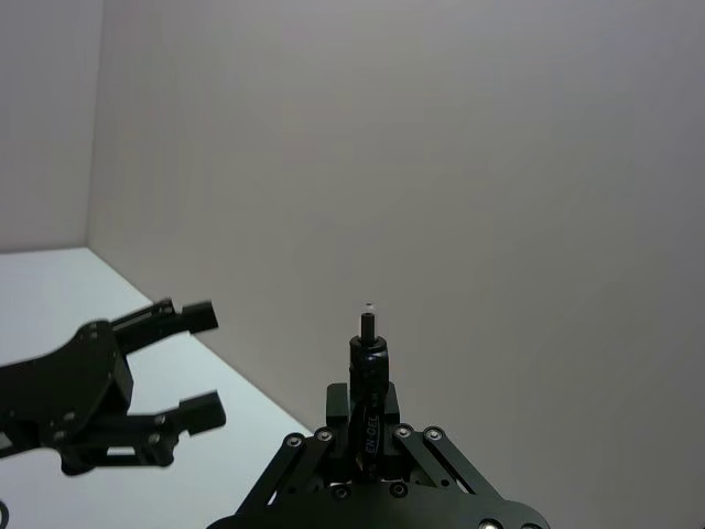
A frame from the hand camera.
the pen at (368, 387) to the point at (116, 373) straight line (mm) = 166
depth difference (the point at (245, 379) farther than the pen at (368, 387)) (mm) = 517
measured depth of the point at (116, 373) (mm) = 229
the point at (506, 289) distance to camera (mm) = 402
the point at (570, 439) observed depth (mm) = 382
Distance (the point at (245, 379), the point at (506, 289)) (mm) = 414
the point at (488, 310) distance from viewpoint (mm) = 414
